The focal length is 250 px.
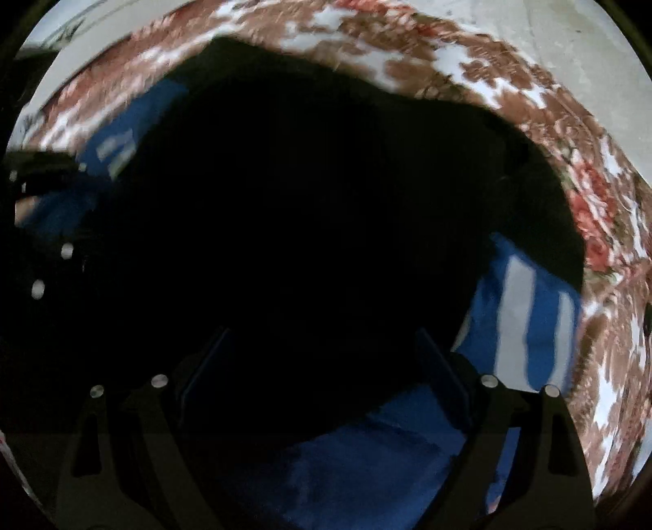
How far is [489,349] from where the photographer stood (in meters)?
0.115

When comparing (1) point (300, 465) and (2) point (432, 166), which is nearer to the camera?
(1) point (300, 465)

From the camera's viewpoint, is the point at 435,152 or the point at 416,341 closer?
the point at 416,341

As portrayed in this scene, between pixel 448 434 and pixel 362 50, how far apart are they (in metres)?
0.477

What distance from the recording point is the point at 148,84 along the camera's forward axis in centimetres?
23.6

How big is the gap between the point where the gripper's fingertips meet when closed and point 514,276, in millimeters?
130

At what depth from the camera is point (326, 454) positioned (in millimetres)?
101

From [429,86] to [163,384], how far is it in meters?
0.407

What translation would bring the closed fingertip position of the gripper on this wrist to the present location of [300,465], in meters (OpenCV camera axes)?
(-0.015, 0.068, -0.031)

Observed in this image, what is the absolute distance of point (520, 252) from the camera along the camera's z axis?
0.145 m

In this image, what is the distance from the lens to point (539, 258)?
142 millimetres

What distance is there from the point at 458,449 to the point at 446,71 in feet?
1.671

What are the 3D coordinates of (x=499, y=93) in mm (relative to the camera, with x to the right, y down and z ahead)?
(309, -305, 288)

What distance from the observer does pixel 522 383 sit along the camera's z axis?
0.334 ft

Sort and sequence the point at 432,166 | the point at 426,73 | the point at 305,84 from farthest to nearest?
the point at 426,73
the point at 305,84
the point at 432,166

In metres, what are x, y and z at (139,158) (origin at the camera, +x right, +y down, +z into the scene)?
(-0.148, -0.083, 0.143)

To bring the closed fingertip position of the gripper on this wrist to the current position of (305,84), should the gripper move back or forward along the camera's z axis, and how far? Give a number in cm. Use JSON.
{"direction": "forward", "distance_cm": 2.3}

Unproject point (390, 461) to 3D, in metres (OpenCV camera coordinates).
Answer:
(0.035, 0.108, 0.102)

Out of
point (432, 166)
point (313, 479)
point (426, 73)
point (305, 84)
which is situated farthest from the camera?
point (426, 73)

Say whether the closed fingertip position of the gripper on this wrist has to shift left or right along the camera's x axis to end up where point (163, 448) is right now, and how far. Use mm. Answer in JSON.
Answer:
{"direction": "left", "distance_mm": 42}

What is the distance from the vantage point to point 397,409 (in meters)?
0.111

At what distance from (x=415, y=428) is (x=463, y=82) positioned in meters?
0.484

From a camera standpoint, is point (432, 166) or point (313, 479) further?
point (432, 166)

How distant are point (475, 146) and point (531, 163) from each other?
7.8 centimetres

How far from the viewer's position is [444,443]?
0.105m

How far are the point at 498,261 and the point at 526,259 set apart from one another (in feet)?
0.092

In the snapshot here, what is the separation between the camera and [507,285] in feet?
0.440
